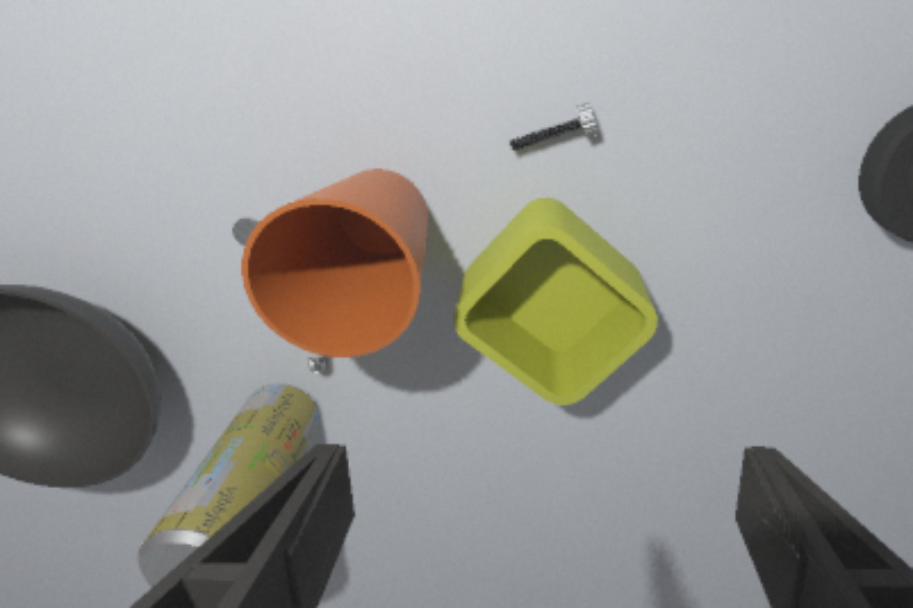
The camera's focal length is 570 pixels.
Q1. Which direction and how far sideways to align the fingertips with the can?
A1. Left 18.3 cm.

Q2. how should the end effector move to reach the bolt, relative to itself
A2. Right 0.8 cm, up 2.4 cm, forward 26.4 cm.

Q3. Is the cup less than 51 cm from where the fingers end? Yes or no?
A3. Yes.

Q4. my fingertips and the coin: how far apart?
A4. 33.9 cm.

